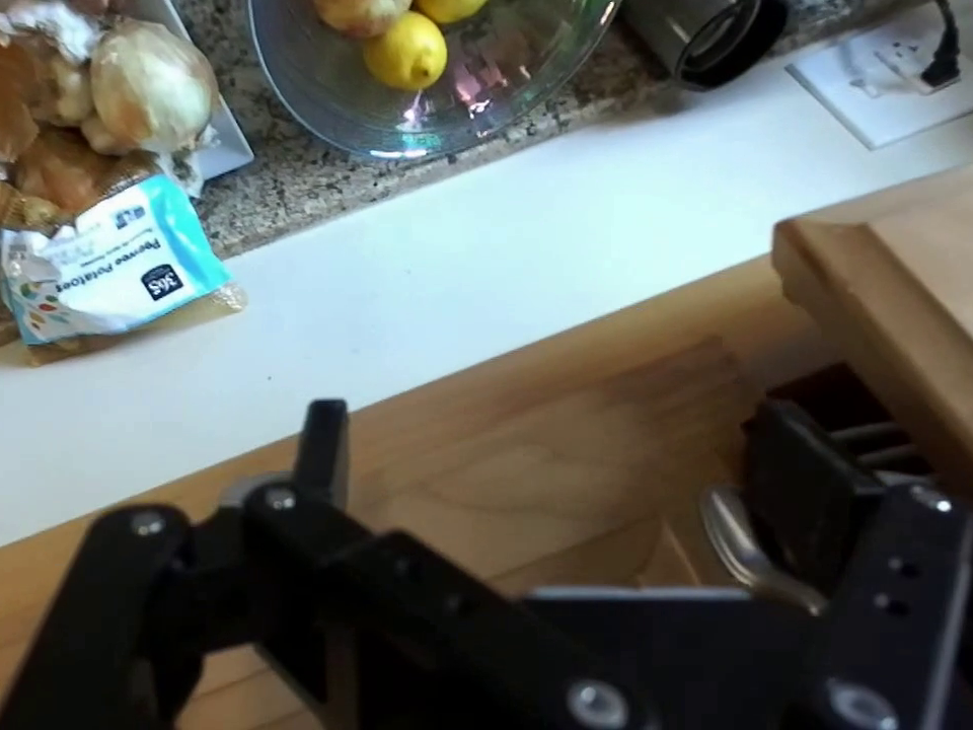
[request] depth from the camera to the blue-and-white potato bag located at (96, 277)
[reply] 0.578 m
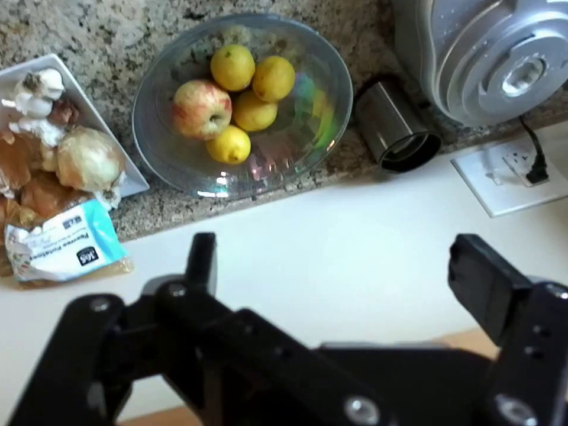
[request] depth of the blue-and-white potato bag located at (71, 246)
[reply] 0.645 m
